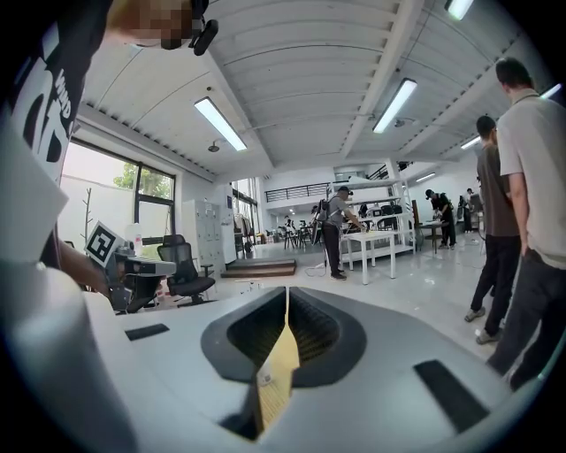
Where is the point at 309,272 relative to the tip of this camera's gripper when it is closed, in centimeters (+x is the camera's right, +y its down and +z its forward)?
(47.9, 103.1, 265.6)

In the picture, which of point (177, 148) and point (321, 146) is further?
point (321, 146)

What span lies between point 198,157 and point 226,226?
1.993 metres

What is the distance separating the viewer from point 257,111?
5.668ft

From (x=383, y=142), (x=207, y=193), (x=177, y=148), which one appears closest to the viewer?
(x=177, y=148)

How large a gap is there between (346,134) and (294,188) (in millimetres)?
2526

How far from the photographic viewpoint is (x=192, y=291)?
1312 millimetres

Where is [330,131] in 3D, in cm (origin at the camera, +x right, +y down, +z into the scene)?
(89.3, -190.2, 238.8)

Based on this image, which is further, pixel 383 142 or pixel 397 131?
pixel 383 142

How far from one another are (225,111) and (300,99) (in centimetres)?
114.8

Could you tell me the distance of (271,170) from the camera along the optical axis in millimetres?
3505

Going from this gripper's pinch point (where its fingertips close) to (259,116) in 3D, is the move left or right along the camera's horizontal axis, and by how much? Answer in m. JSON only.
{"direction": "left", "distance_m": 0.454}

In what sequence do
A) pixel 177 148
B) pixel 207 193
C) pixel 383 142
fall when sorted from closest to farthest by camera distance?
pixel 177 148 → pixel 383 142 → pixel 207 193

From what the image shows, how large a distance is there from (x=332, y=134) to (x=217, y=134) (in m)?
2.340

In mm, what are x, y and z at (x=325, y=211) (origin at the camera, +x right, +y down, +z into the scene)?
(665, -189, 2242)

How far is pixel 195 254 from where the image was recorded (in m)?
2.409

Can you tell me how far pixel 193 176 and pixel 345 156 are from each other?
12.988ft

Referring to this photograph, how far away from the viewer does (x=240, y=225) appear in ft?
15.125

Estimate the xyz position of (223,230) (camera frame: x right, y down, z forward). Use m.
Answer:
(-1.754, 0.209, 3.448)

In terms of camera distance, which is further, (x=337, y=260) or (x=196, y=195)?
(x=196, y=195)

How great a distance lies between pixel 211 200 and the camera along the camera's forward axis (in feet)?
11.966

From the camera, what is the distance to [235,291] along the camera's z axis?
2.209 m

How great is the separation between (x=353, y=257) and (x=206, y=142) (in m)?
3.974

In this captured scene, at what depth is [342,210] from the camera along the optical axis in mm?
2204

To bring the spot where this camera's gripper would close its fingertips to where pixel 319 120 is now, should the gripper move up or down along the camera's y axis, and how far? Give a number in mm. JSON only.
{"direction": "up", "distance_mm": 1936}

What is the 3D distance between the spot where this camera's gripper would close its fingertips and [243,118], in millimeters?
2271

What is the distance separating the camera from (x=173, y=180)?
2548 mm
